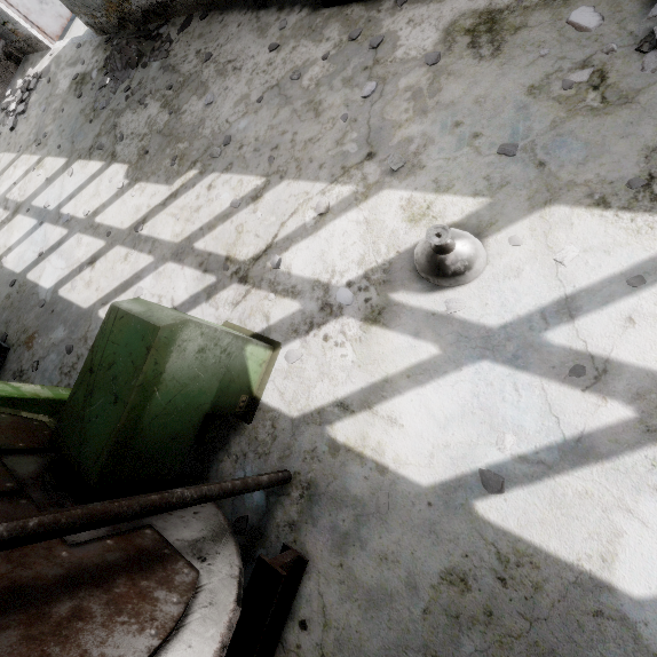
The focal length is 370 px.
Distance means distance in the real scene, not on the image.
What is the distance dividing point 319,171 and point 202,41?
4.04 metres

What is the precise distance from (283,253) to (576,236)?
271cm

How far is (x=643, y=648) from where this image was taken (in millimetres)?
2119

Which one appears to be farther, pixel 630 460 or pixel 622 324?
pixel 622 324

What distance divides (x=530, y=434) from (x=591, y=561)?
78 cm

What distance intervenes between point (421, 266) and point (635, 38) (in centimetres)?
250

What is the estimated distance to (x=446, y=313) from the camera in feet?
10.0

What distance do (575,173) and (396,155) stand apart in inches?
61.8

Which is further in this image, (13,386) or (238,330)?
(13,386)

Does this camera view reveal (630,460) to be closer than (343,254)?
Yes

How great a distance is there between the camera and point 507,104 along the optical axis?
10.6 feet

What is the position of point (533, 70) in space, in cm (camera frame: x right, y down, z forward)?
(185, -233, 318)

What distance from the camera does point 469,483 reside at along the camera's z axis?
2696 millimetres

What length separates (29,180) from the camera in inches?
305

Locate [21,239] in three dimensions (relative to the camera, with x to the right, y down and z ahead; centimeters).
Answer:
(-602, -176, 718)

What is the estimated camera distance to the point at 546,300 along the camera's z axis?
8.96 ft

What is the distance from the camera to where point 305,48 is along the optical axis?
4.68m

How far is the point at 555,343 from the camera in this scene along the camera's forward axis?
2642 mm

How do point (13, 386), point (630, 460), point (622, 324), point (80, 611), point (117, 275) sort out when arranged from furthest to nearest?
1. point (117, 275)
2. point (13, 386)
3. point (622, 324)
4. point (630, 460)
5. point (80, 611)

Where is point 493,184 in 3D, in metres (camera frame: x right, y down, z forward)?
(1.44, -1.25, 3.12)

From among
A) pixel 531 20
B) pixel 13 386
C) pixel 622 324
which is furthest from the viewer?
pixel 13 386

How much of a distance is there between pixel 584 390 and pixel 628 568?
1.04 meters

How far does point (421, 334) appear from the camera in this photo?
311 cm
